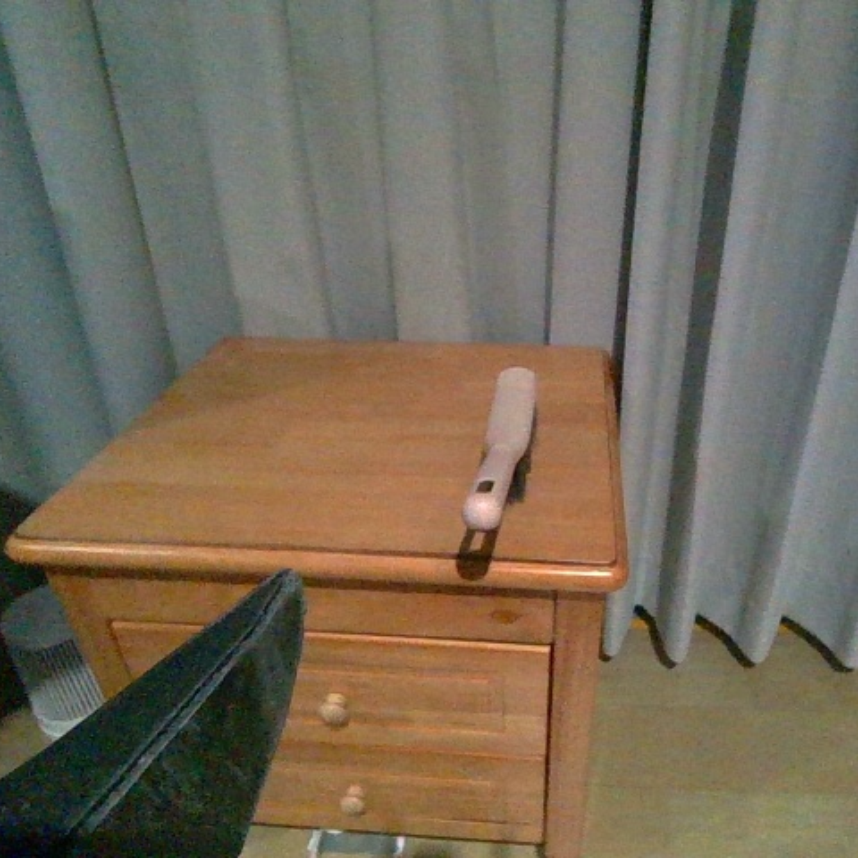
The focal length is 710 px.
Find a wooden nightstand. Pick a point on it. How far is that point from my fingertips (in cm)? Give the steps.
Where the fingertips would meet: pixel (586, 596), depth ≈ 10.0 cm
Wooden nightstand: pixel (322, 460), depth ≈ 63.0 cm
Ahead = object depth − fingertip depth = 63.0 − 10.0 = 53.0 cm
Right of the fingertips ≈ -19.2 cm
Down from the fingertips ≈ -0.1 cm
Distance = √(ahead² + right² + down²) = √(53.0² + (-19.2)² + (-0.1)²) = 56.4 cm
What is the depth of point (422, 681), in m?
0.600
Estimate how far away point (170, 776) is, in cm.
6.9
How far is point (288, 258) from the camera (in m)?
0.810
